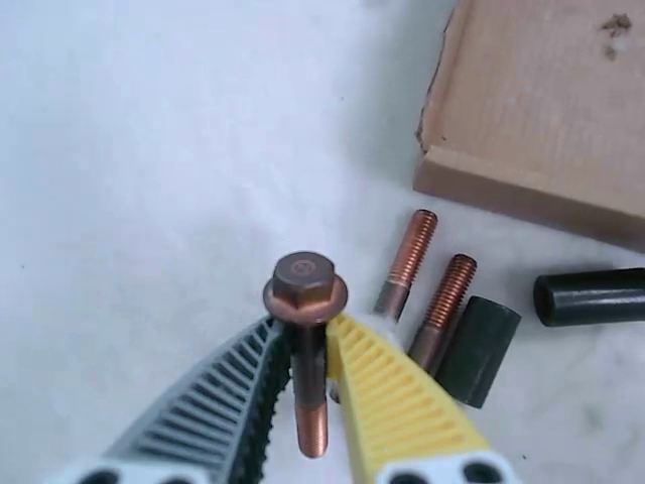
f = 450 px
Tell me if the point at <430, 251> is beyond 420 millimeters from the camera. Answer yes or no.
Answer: no
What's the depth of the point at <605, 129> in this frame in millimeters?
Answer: I'd say 168 millimeters.
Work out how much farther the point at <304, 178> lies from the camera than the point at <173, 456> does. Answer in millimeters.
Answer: 100 millimeters, approximately.
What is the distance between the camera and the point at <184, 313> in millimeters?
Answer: Its depth is about 174 millimeters.
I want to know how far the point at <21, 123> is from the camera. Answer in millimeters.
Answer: Close to 191 millimeters.
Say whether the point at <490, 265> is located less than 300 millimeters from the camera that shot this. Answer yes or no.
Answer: yes
